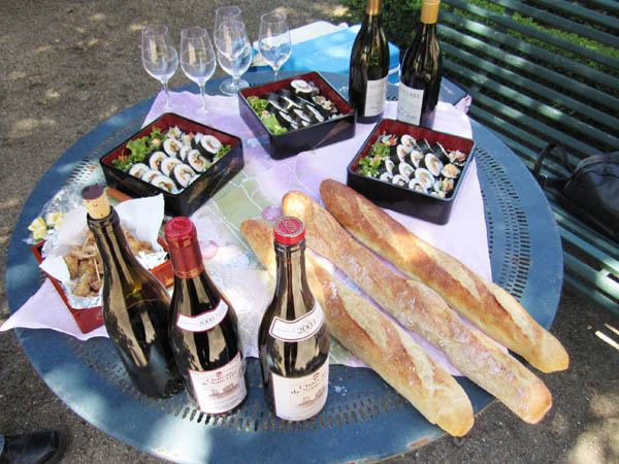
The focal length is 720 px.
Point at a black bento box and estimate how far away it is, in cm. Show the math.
Location: (193, 189)
Opposite edges: (104, 174), (243, 162)
Size in pixels = √((243 − 104)² + (174 − 162)²) = 140 px
True size ≈ 23.6 cm
Distance = focal length × true size ÷ size in pixels = 720 × 23.6 ÷ 140 = 121.4 cm
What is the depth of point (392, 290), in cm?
104.9
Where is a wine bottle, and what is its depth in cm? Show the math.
Location: (131, 303)
Opposite edges: (92, 186), (164, 396)
Size in pixels = √((164 − 92)² + (396 − 186)²) = 222 px
True size ≈ 28.8 cm
Distance = focal length × true size ÷ size in pixels = 720 × 28.8 ÷ 222 = 93.4 cm
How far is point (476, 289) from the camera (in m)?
1.054
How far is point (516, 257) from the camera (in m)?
1.168
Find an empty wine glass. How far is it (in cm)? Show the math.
Location: (219, 21)
Opposite edges: (226, 6), (228, 87)
Size in pixels = √((228 − 226)² + (87 − 6)²) = 81 px
True size ≈ 15.6 cm
Distance = focal length × true size ÷ size in pixels = 720 × 15.6 ÷ 81 = 138.7 cm
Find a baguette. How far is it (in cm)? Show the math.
Location: (424, 313)
Opposite edges: (284, 198), (546, 410)
Size in pixels = √((546 − 284)² + (410 − 198)²) = 337 px
True size ≈ 47.8 cm
Distance = focal length × true size ÷ size in pixels = 720 × 47.8 ÷ 337 = 102.1 cm
